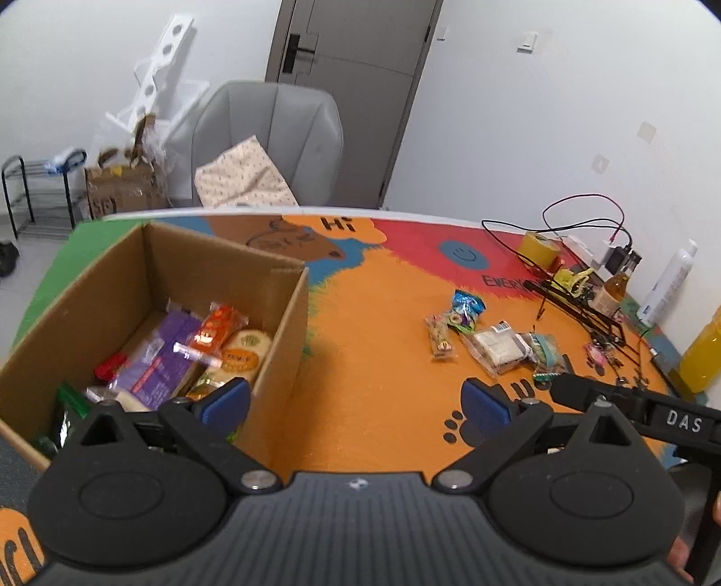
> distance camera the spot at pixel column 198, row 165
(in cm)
88.1
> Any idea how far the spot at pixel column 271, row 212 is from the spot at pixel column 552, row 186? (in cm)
96.4
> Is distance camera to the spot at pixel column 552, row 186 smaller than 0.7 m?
No
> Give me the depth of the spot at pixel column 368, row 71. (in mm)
1634
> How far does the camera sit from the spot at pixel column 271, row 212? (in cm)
52.9
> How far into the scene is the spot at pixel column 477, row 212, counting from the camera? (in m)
1.361
